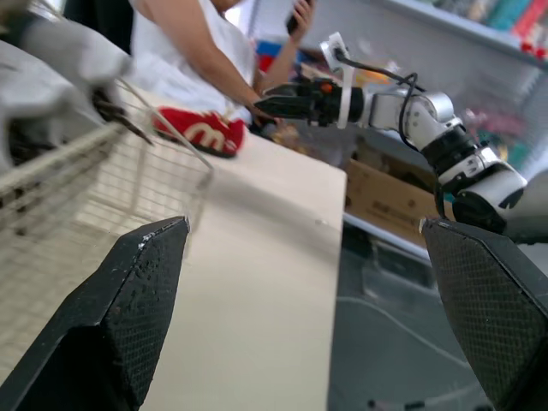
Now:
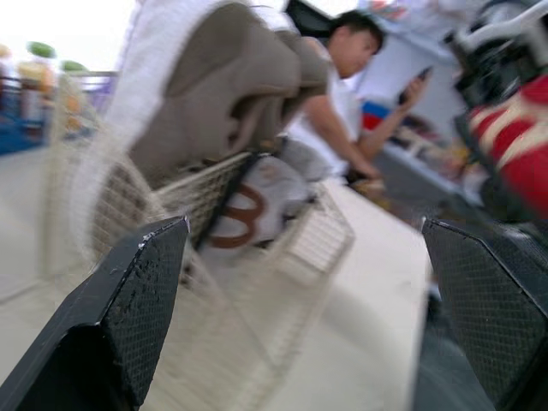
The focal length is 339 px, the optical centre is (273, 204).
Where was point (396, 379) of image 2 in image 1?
[310, 346]
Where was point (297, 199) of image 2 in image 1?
[44, 102]
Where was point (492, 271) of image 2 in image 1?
on the gripper
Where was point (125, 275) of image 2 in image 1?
on the gripper
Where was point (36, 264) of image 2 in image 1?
out of view
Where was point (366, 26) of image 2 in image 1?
out of view
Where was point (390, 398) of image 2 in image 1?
[303, 376]
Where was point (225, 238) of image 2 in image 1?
out of view
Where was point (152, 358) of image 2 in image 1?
on the gripper
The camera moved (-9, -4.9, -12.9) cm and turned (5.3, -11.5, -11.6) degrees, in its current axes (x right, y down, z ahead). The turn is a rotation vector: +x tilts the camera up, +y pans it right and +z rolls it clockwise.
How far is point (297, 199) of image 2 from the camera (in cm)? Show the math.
Match in image 1: (44, 102)
Lens distortion: small
With the camera's turn undone = (44, 102) rotated by (-5.3, 11.5, 11.6) degrees = (155, 111)
Parallax in x = 155 - 297 = -142 px
Pixels from centre = 155 - 273 = -118 px
Depth = (focal length * move right - pixels from centre * move ahead) / parallax = (339 * (-9) - (-118) * (-12.9)) / (-142) = (-3051 - 1522.2) / (-142) = -4573.2 / (-142) = 32.2 cm
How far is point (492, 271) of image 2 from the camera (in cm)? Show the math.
Match in image 1: it moves with the camera, so can't triangulate
Depth by eye: about 6.9 cm
